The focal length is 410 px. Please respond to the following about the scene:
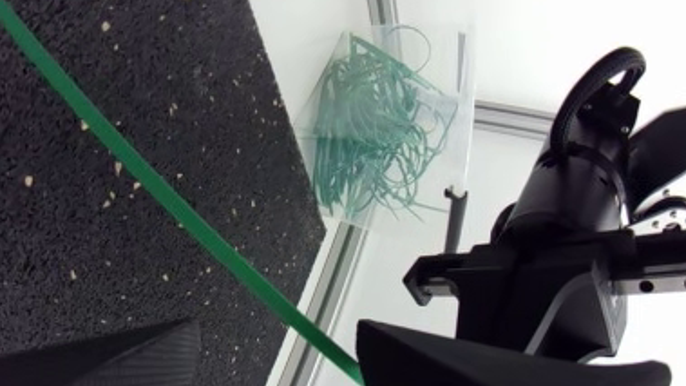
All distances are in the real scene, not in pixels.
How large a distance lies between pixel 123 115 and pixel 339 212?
0.331 m

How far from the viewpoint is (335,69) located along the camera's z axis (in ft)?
1.546

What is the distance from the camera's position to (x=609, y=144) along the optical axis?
0.551 ft

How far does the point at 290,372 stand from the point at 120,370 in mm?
485

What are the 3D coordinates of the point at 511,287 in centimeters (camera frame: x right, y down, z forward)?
(6.4, 3.4, 14.3)

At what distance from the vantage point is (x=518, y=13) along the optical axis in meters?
0.591

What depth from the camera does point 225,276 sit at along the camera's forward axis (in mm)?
308

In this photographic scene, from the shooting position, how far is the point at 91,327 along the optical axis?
0.179 m

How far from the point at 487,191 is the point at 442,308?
0.230m

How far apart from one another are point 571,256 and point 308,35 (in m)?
0.369

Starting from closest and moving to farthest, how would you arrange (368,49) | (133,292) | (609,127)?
(609,127) < (133,292) < (368,49)

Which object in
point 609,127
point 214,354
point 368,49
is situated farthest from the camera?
point 368,49

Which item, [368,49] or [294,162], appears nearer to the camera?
[294,162]

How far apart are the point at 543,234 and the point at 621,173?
0.213 feet

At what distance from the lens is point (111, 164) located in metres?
0.184

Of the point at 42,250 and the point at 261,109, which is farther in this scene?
the point at 261,109

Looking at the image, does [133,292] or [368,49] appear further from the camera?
[368,49]

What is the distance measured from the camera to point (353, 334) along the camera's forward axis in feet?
1.858

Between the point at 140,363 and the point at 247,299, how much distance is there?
288 millimetres

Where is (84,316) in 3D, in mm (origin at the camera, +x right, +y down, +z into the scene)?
(-131, 63, 174)

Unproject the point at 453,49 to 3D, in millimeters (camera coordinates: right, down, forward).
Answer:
(130, -163, 442)

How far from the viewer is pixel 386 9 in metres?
0.629

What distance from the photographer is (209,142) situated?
264mm
